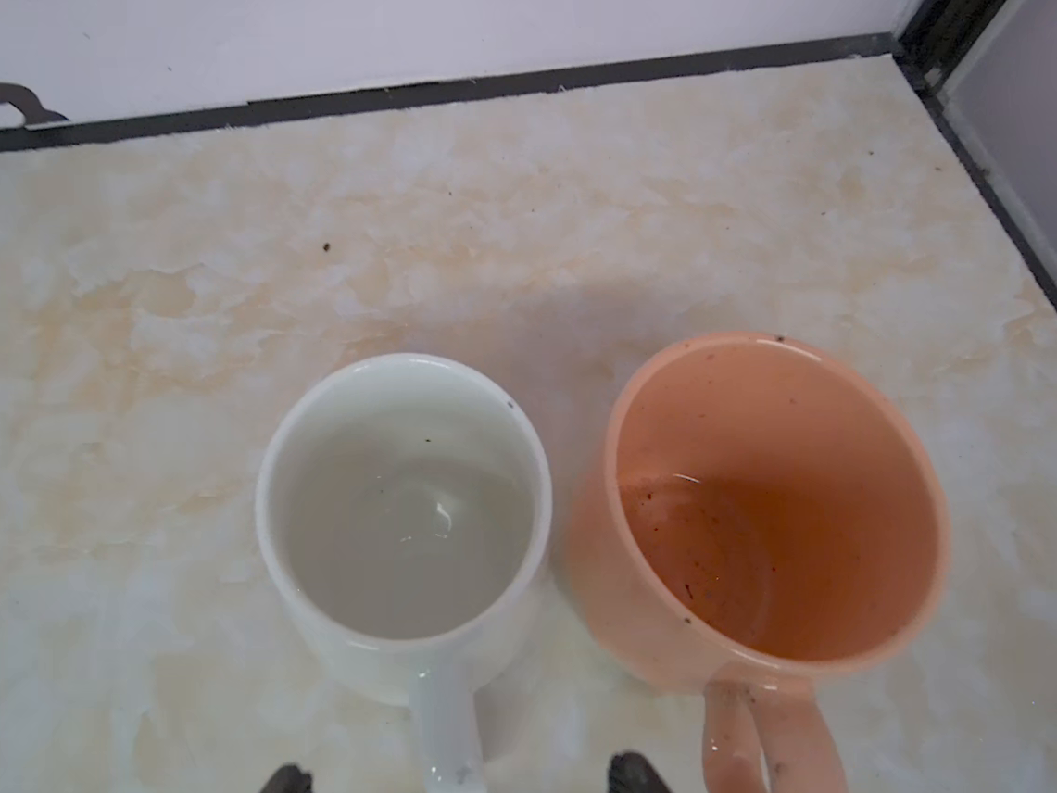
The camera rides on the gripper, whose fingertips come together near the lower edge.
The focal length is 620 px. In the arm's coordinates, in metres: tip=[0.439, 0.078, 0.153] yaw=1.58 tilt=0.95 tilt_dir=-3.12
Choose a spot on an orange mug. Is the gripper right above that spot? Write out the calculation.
Orange mug: at (757, 520)
Going straight down, the gripper lands at: (454, 789)
Error right in the image ≈ 0.117 m
Error up in the image ≈ 0.085 m
Image right, in the arm's axes = (cos(yaw), sin(yaw)) = (cos(1.58), sin(1.58)) = (-0.009, 1.000)
Image up, in the arm's axes = (-sin(yaw), cos(yaw)) = (-1.000, -0.009)
Move = error right * image right + error up * image up = 0.117 * (-0.009, 1.000) + 0.085 * (-1.000, -0.009) = (-0.086, 0.116) m
Target = tip + move = (0.439, 0.078) + (-0.086, 0.116) = (0.353, 0.194) m
Distance to move = sqrt((-0.086)^2 + 0.116^2) = 0.144 m
Lined up (within 0.02 m)? 0.144 >= 0.02, so no
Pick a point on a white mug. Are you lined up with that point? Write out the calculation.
White mug: at (418, 497)
Going straight down, the gripper lands at: (454, 789)
Error right in the image ≈ -0.015 m
Error up in the image ≈ 0.101 m
Image right, in the arm's axes = (cos(yaw), sin(yaw)) = (cos(1.58), sin(1.58)) = (-0.009, 1.000)
Image up, in the arm's axes = (-sin(yaw), cos(yaw)) = (-1.000, -0.009)
Move = error right * image right + error up * image up = -0.015 * (-0.009, 1.000) + 0.101 * (-1.000, -0.009) = (-0.101, -0.016) m
Target = tip + move = (0.439, 0.078) + (-0.101, -0.016) = (0.338, 0.062) m
Distance to move = sqrt((-0.101)^2 + (-0.016)^2) = 0.102 m
Lined up (within 0.02 m)? 0.102 >= 0.02, so no
